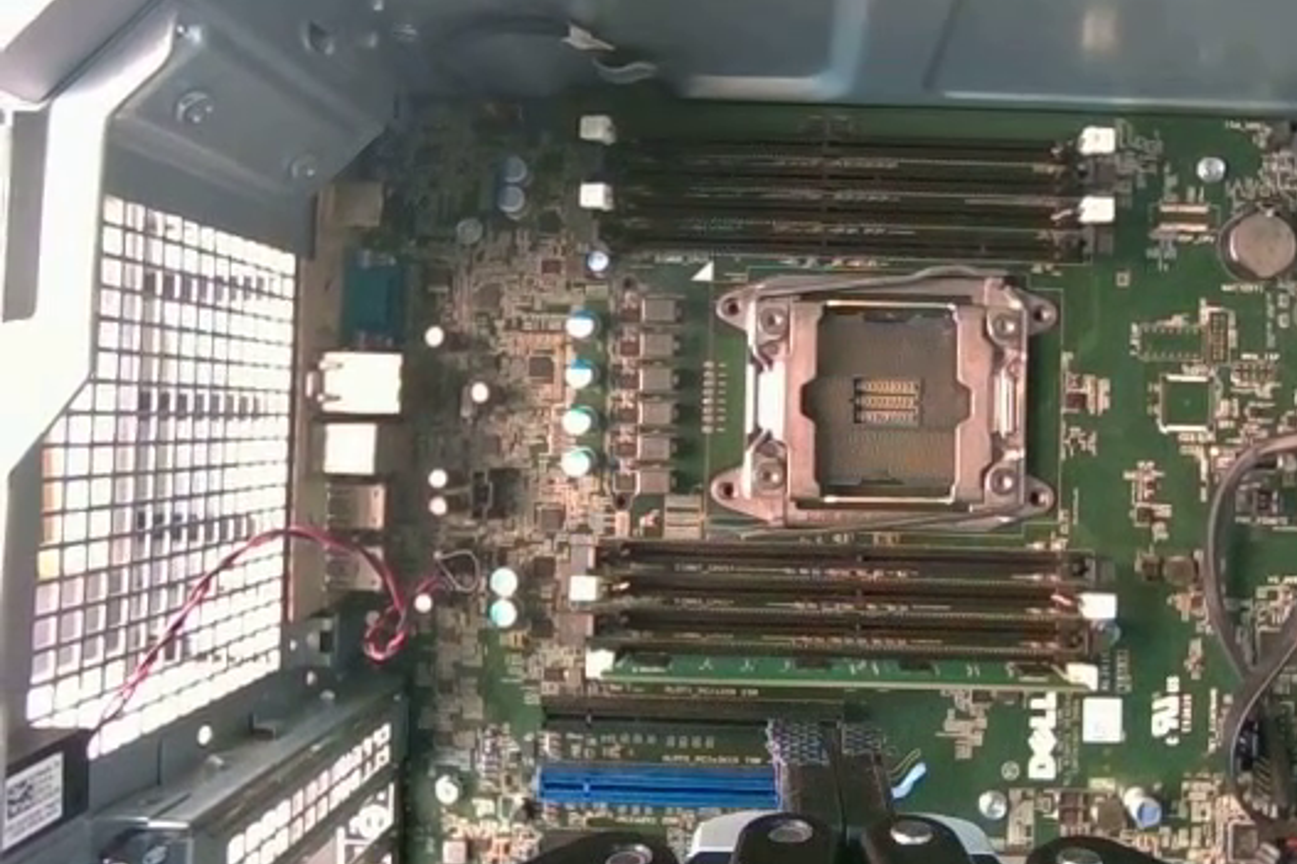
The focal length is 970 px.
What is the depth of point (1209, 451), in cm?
29.8
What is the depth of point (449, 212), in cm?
30.3
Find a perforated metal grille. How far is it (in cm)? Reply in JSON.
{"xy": [166, 461], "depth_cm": 21.0}
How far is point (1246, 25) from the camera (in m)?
0.24
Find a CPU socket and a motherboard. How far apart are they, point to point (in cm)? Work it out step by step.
CPU socket: pixel (889, 380), depth ≈ 29.7 cm
Motherboard: pixel (828, 417), depth ≈ 29.6 cm
Offset in the image plane ≈ 2.2 cm
Depth offset = 29.7 - 29.6 = 0.1 cm
Total distance = √(offset in the image plane² + depth offset²) = √(2.2² + 0.1²) = 2.2 cm
